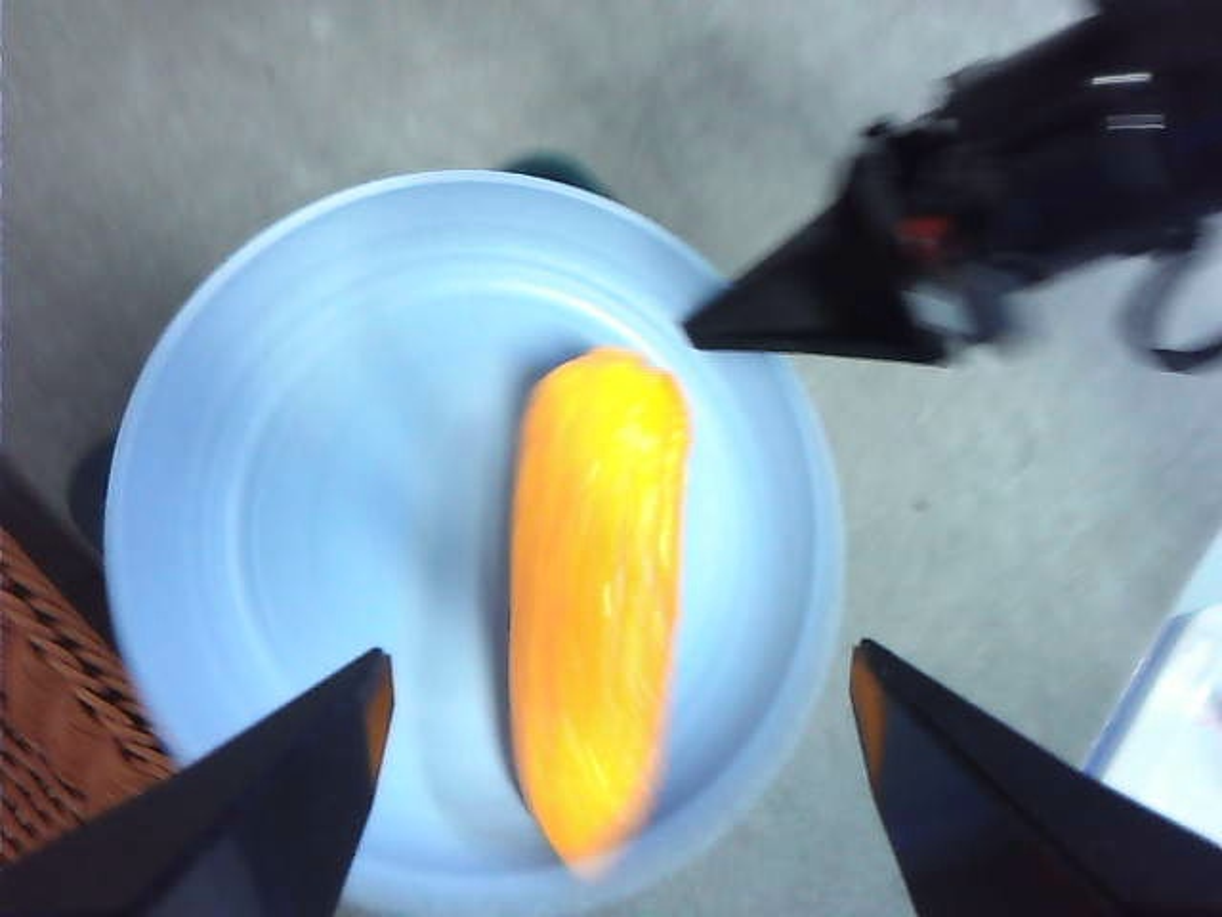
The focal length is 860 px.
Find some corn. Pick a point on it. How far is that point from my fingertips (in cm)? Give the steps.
Where the fingertips would meet: pixel (632, 668), depth ≈ 12.3 cm
Corn: pixel (594, 595), depth ≈ 22.3 cm
Ahead = object depth - fingertip depth = 22.3 - 12.3 = 10.0 cm
Right of the fingertips ≈ -0.9 cm
Down from the fingertips ≈ 0.5 cm
Total distance = √(ahead² + right² + down²) = √(10.0² + (-0.9)² + 0.5²) = 10.1 cm
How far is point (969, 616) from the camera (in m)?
0.409
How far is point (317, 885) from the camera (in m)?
0.101
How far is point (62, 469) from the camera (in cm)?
33.5
